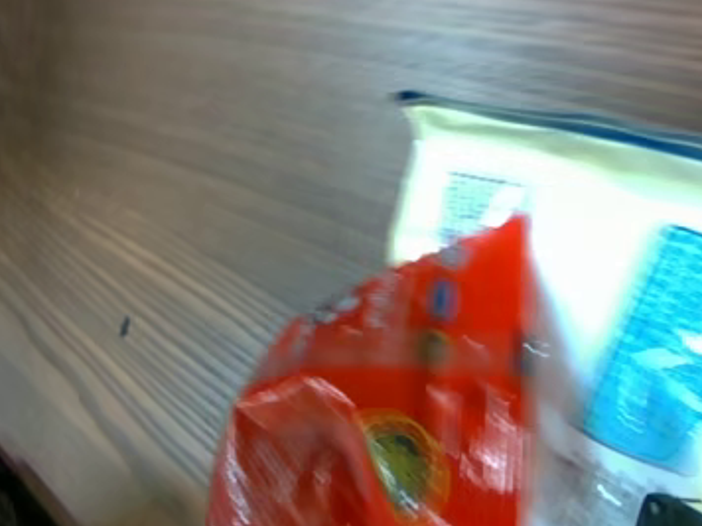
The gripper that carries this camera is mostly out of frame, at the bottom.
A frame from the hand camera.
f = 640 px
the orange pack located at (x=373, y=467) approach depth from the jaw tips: 7 centimetres.
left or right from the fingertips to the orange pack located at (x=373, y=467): Right.
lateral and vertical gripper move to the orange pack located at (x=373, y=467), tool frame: Right: 1 centimetre; down: 5 centimetres.
